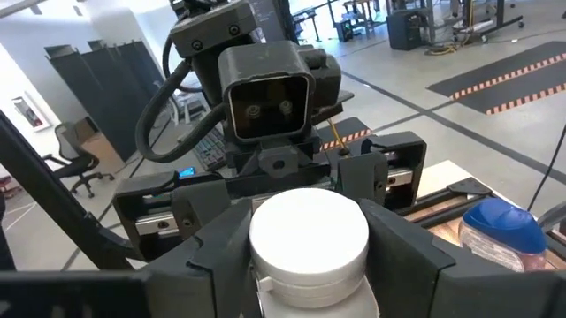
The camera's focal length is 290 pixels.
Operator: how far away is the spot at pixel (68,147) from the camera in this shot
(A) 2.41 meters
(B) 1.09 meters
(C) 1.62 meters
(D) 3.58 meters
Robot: D
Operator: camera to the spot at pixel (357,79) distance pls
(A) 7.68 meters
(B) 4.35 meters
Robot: B
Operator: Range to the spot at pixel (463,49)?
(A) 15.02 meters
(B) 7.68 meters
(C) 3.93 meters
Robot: C
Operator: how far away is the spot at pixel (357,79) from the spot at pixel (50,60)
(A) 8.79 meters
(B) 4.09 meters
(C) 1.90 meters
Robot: B
